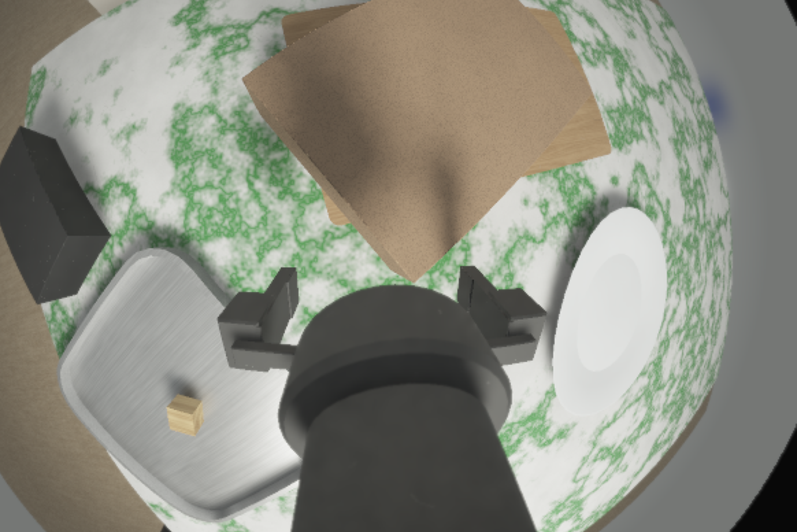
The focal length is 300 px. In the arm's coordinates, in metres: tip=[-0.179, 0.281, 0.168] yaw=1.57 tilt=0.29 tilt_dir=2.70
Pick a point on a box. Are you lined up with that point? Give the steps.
Box: pixel (421, 109)
Spot straight below the gripper: (361, 269)
Gap right in the image ≈ 0.030 m
Gap up in the image ≈ 0.108 m
Image right, in the arm's axes = (cos(yaw), sin(yaw)) = (cos(1.57), sin(1.57)) = (0.001, 1.000)
Image up, in the arm's axes = (-sin(yaw), cos(yaw)) = (-1.000, 0.001)
Move = gap right × image right + gap up × image up = 0.030 × (0.001, 1.000) + 0.108 × (-1.000, 0.001) = (-0.108, 0.030) m
Goal = tip + move = (-0.179, 0.281) + (-0.108, 0.030) = (-0.287, 0.311) m
Length of the move = √((-0.108)² + 0.030²) = 0.112 m
Lined up (within 0.02 m)? 0.112 ≥ 0.02, so no
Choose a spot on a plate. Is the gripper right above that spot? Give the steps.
Plate: pixel (610, 313)
Spot straight below the gripper: (361, 269)
Gap right in the image ≈ 0.311 m
Gap up in the image ≈ -0.075 m
Image right, in the arm's axes = (cos(yaw), sin(yaw)) = (cos(1.57), sin(1.57)) = (0.001, 1.000)
Image up, in the arm's axes = (-sin(yaw), cos(yaw)) = (-1.000, 0.001)
Move = gap right × image right + gap up × image up = 0.311 × (0.001, 1.000) + (-0.075) × (-1.000, 0.001) = (0.075, 0.311) m
Goal = tip + move = (-0.179, 0.281) + (0.075, 0.311) = (-0.104, 0.592) m
Length of the move = √(0.075² + 0.311²) = 0.320 m
Lined up (within 0.02 m)? 0.320 ≥ 0.02, so no
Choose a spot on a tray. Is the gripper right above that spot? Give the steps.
Tray: pixel (163, 361)
Spot straight below the gripper: (361, 269)
Gap right in the image ≈ -0.182 m
Gap up in the image ≈ -0.087 m
Image right, in the arm's axes = (cos(yaw), sin(yaw)) = (cos(1.57), sin(1.57)) = (0.001, 1.000)
Image up, in the arm's axes = (-sin(yaw), cos(yaw)) = (-1.000, 0.001)
Move = gap right × image right + gap up × image up = -0.182 × (0.001, 1.000) + (-0.087) × (-1.000, 0.001) = (0.087, -0.182) m
Goal = tip + move = (-0.179, 0.281) + (0.087, -0.182) = (-0.092, 0.099) m
Length of the move = √(0.087² + (-0.182)²) = 0.202 m
Lined up (within 0.02 m)? 0.202 ≥ 0.02, so no
